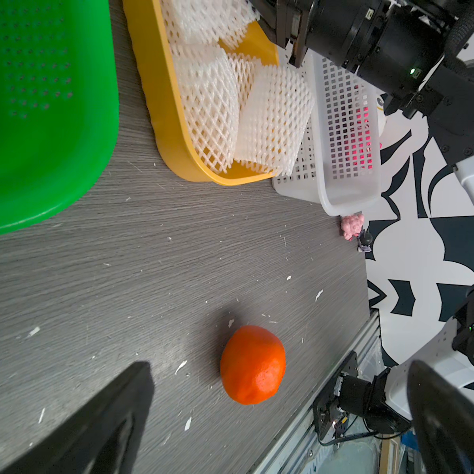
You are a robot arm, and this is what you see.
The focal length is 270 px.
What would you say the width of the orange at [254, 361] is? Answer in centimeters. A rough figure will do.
7
